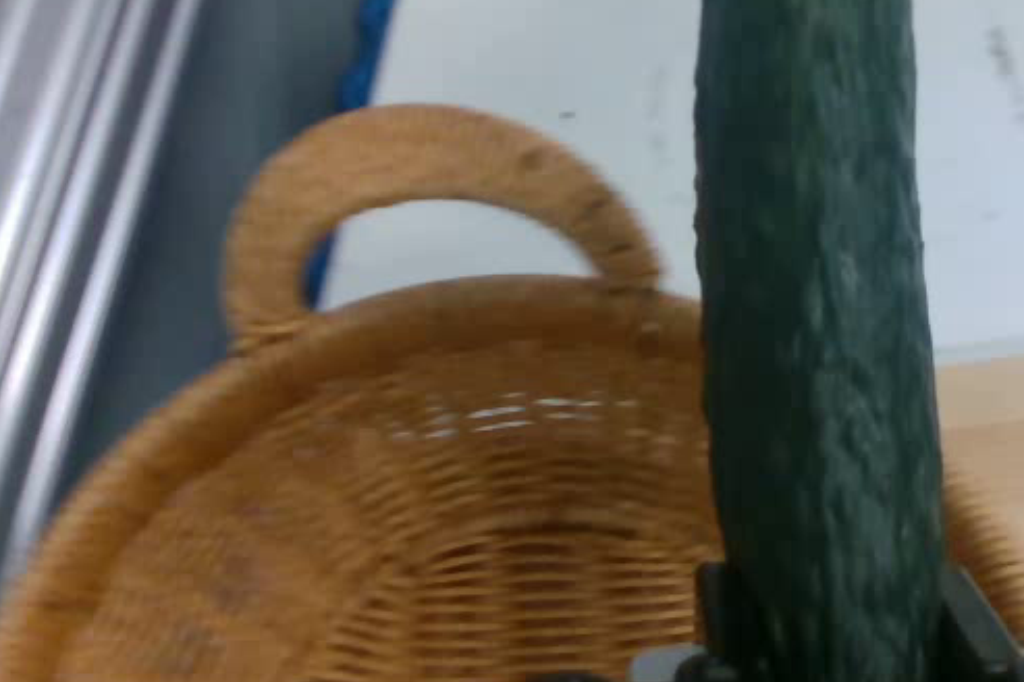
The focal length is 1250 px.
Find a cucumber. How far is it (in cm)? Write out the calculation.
Position in the image: (819, 348)
Opposite edges: (707, 369), (931, 355)
Size in the image = √((931 - 707)² + (369 - 355)²) = 224 px
Real size ≈ 2.7 cm
Depth = focal length · real size / size in the image = 1250 · 2.7 / 224 = 15.1 cm
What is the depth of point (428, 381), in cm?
33.2
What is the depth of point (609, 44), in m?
0.427
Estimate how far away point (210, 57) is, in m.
0.646
